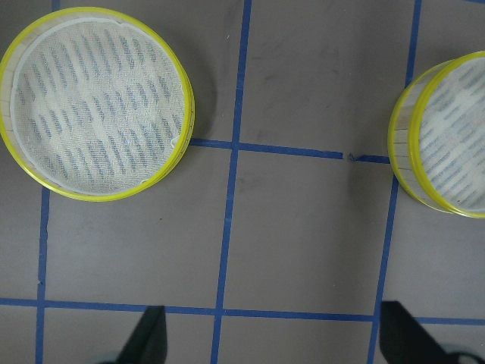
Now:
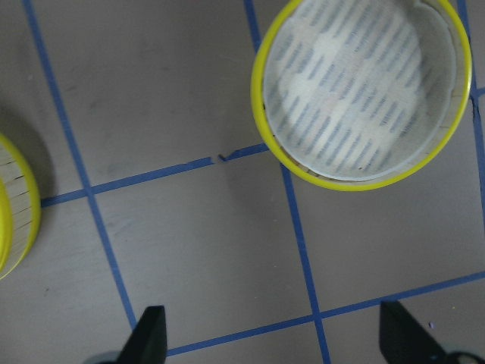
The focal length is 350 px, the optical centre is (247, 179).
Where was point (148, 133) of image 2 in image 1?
[302, 116]
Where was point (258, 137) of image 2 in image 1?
[383, 150]
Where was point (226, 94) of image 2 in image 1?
[374, 108]
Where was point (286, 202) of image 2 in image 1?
[386, 211]
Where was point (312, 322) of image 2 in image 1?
[370, 322]
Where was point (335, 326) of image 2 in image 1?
hidden
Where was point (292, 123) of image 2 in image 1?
[422, 147]
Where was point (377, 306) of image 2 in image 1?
[426, 324]
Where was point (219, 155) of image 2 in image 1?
[350, 154]
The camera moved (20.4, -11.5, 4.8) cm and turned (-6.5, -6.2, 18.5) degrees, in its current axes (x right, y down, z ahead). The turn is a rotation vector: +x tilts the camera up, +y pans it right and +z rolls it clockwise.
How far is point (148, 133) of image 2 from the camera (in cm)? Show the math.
Match in image 1: (302, 116)
Lens distortion: small
Corrected for the turn = (302, 116) rotated by (6.5, 6.2, -18.5) degrees = (312, 52)
Shift in x = 312 − 148 = 164 px
Pixels from centre = 312 − 247 = 65 px
Depth = (focal length × move right − pixels from centre × move ahead) / shift = (350 × 20.4 − 65 × 4.8) / 164 = (7140 − 312) / 164 = 6828 / 164 = 41.6 cm
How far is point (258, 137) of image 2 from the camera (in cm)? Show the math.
Match in image 1: (383, 150)
Lens distortion: small
Corrected for the turn = (383, 150) rotated by (6.5, 6.2, -18.5) degrees = (408, 56)
Shift in x = 408 − 258 = 150 px
Pixels from centre = 408 − 247 = 161 px
Depth = (focal length × move right − pixels from centre × move ahead) / shift = (350 × 20.4 − 161 × 4.8) / 150 = (7140 − 772.8) / 150 = 6367.2 / 150 = 42.4 cm
